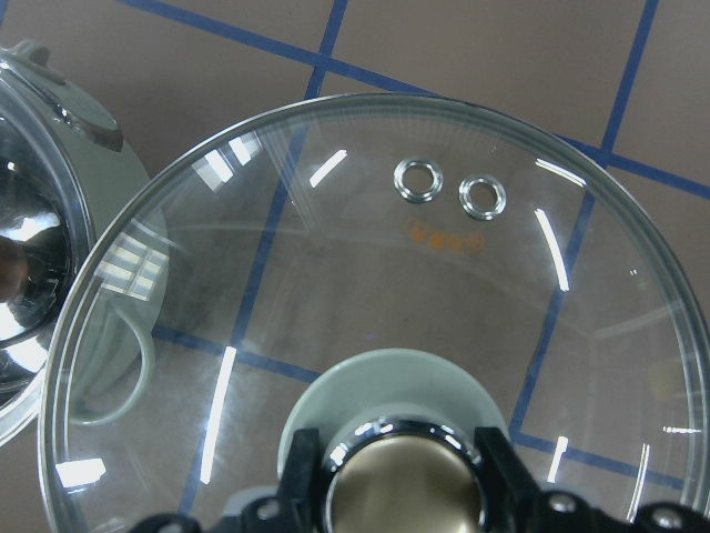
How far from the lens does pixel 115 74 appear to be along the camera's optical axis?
388mm

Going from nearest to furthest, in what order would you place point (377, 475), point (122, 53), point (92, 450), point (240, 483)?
point (377, 475) < point (92, 450) < point (240, 483) < point (122, 53)

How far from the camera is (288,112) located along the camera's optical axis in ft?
0.67

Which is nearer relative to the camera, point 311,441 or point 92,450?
point 311,441

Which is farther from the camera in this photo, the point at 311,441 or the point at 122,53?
the point at 122,53

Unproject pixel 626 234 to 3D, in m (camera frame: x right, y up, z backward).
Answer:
(0.104, 0.011, -0.202)

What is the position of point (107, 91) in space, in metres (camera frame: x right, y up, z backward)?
(-0.194, 0.130, -0.389)

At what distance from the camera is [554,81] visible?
40.5 centimetres

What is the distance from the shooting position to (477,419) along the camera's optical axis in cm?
15.2

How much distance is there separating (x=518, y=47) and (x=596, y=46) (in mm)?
63

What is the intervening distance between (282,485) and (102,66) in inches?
14.90

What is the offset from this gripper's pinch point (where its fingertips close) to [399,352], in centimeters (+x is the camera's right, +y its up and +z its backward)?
(0.1, 3.2, -0.1)

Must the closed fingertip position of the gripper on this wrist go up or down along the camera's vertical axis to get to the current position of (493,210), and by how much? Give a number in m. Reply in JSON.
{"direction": "up", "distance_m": 0.083}

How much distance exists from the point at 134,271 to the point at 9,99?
137mm

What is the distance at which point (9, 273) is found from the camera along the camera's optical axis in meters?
0.31

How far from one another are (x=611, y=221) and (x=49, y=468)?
227 mm

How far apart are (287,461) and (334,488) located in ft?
0.05

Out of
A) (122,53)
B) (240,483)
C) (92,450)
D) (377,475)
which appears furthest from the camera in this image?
(122,53)

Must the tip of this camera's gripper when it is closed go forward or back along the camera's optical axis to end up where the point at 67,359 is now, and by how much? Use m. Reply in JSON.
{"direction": "forward", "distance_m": 0.028}

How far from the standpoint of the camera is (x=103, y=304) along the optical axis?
197mm

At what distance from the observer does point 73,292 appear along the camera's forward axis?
187mm

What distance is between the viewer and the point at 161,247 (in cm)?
20.9

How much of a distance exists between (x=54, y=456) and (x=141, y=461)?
33mm

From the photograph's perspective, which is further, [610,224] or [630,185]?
[630,185]

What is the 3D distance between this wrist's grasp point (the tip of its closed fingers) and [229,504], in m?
0.11

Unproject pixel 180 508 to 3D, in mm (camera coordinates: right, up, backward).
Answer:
(-77, -103, -216)

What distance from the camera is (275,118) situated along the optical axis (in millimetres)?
204
